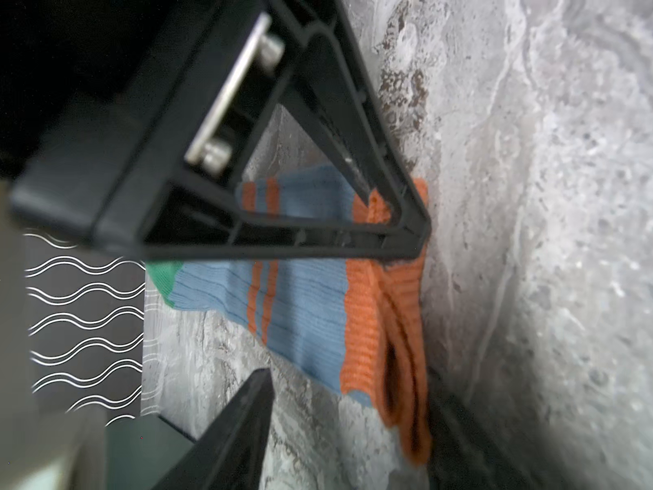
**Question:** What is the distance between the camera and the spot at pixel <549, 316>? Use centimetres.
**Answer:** It's 7.0 centimetres away.

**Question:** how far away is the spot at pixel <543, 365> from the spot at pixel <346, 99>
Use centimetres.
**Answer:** Best guess: 8.3 centimetres.

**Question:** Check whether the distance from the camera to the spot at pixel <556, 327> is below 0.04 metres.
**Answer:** No.

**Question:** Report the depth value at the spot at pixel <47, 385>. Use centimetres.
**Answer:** Somewhere near 44.7 centimetres.

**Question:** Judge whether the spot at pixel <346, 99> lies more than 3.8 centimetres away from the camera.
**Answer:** Yes.

